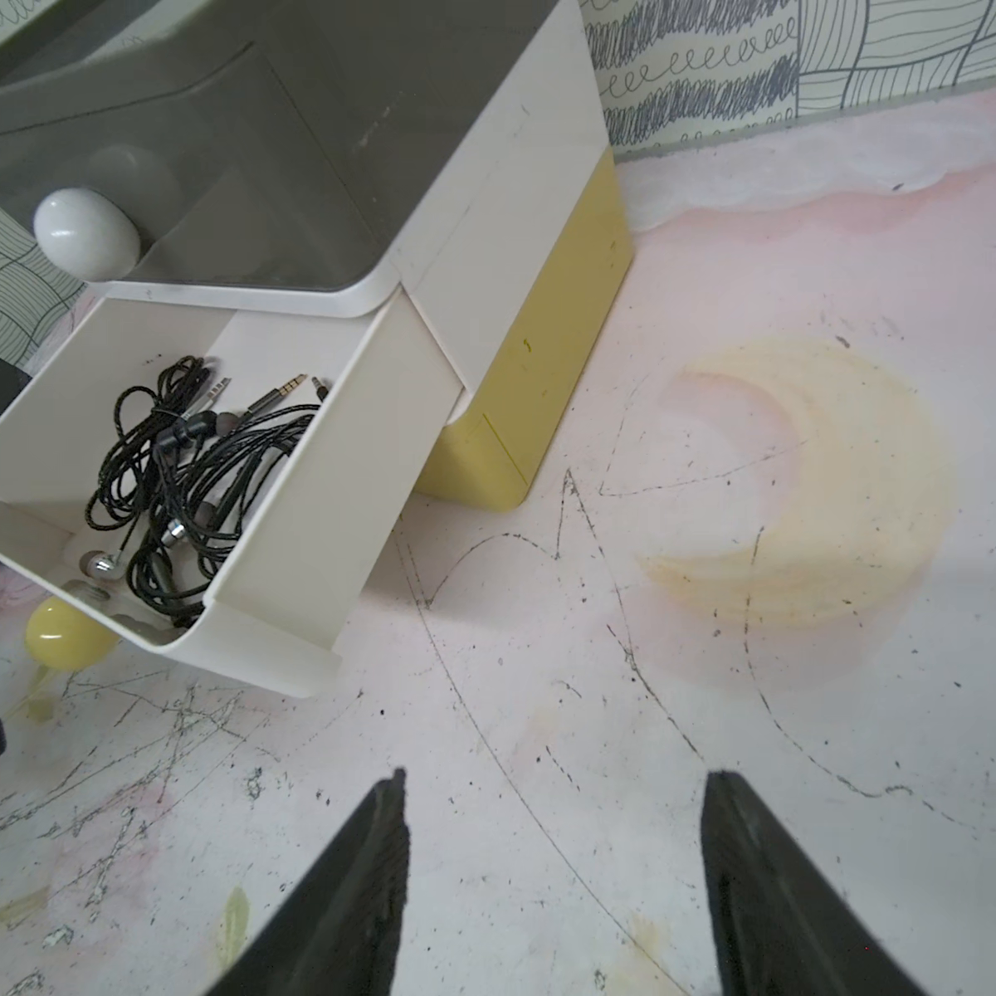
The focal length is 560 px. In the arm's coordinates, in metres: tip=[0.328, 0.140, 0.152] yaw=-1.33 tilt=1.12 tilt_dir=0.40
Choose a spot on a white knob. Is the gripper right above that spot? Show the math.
White knob: at (85, 233)
Spot straight below the gripper: (669, 867)
Offset right in the image ≈ -0.152 m
Offset up in the image ≈ 0.158 m
Image right, in the arm's axes = (cos(yaw), sin(yaw)) = (cos(-1.33), sin(-1.33)) = (0.238, -0.971)
Image up, in the arm's axes = (-sin(yaw), cos(yaw)) = (0.971, 0.238)
Move = offset right * image right + offset up * image up = -0.152 * (0.238, -0.971) + 0.158 * (0.971, 0.238) = (0.117, 0.185) m
Target = tip + move = (0.328, 0.140) + (0.117, 0.185) = (0.445, 0.325) m
Distance to move = sqrt(0.117^2 + 0.185^2) = 0.219 m
Lined up (within 0.02 m)? 0.219 >= 0.02, so no
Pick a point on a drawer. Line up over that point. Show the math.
Drawer: at (279, 599)
Spot straight below the gripper: (669, 867)
Offset right in the image ≈ -0.099 m
Offset up in the image ≈ 0.060 m
Image right, in the arm's axes = (cos(yaw), sin(yaw)) = (cos(-1.33), sin(-1.33)) = (0.238, -0.971)
Image up, in the arm's axes = (-sin(yaw), cos(yaw)) = (0.971, 0.238)
Move = offset right * image right + offset up * image up = -0.099 * (0.238, -0.971) + 0.060 * (0.971, 0.238) = (0.035, 0.110) m
Target = tip + move = (0.328, 0.140) + (0.035, 0.110) = (0.363, 0.250) m
Distance to move = sqrt(0.035^2 + 0.110^2) = 0.115 m
Already lined up (within 0.02 m)? 0.115 >= 0.02, so no
